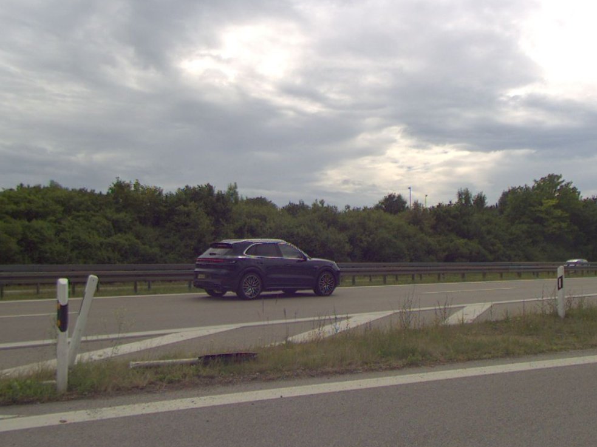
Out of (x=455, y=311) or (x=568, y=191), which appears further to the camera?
(x=568, y=191)

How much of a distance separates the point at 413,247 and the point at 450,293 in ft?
134

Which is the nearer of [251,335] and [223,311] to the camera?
[251,335]

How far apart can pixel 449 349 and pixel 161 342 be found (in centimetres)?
402

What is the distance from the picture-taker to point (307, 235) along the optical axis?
4838 cm

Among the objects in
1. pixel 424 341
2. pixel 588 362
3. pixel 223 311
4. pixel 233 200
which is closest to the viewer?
pixel 588 362

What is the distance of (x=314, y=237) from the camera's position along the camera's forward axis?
48.7 meters

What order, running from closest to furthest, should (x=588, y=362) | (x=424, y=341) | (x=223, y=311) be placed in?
(x=588, y=362) < (x=424, y=341) < (x=223, y=311)

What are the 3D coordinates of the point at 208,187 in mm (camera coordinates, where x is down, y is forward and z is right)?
(-2670, 46747, -7011)

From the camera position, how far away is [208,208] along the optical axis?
45.9 m

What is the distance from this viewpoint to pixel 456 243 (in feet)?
205

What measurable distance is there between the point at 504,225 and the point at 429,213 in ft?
39.8

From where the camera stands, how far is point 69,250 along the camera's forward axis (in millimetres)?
35382

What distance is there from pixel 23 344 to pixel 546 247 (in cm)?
7506

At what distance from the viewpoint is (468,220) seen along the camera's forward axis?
67516mm

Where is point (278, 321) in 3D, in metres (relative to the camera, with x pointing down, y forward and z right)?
(1.69, 10.65, -0.36)

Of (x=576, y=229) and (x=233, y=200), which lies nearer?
(x=233, y=200)

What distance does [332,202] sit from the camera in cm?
5889

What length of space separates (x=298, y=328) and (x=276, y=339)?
1.62 m

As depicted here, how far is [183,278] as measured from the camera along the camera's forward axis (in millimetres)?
15682

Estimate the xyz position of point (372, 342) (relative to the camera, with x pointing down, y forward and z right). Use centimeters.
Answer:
(152, 789, 98)

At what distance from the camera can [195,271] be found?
1578 cm

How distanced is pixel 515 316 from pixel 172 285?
8328 mm
